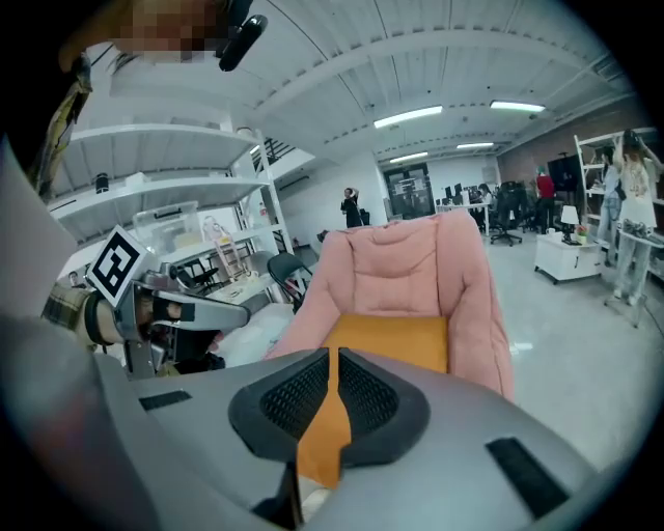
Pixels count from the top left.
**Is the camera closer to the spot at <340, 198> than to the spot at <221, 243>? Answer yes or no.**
no

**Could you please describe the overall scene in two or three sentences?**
This is a wide fisheye view of a large indoor workspace with white walls, a pale floor and strip lights on the ceiling. A pink armchair with a mustard-coloured seat stands in front of the gripper, with white shelving to the left. Several people, desks and office chairs can be seen further back in the room.

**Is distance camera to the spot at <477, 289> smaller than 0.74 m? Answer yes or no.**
yes

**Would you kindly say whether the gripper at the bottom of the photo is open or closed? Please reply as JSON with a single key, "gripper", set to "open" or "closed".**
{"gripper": "open"}

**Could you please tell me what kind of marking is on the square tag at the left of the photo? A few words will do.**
A black-and-white blocky marker pattern

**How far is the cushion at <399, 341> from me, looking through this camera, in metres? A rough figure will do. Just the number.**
0.38

